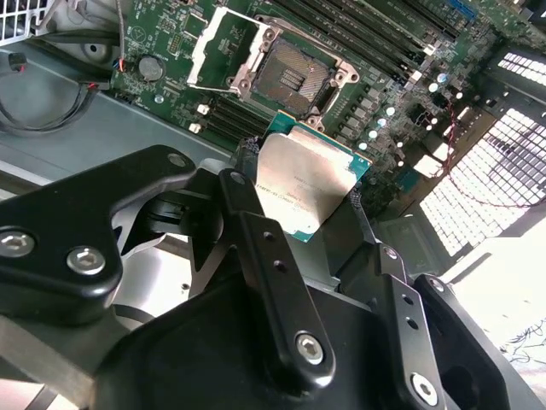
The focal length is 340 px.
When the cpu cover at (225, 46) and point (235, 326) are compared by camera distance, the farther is the cpu cover at (225, 46).
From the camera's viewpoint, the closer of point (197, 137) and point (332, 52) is point (332, 52).
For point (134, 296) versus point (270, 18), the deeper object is point (134, 296).
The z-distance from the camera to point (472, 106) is 0.30 m.
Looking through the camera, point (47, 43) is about 0.30 m away.
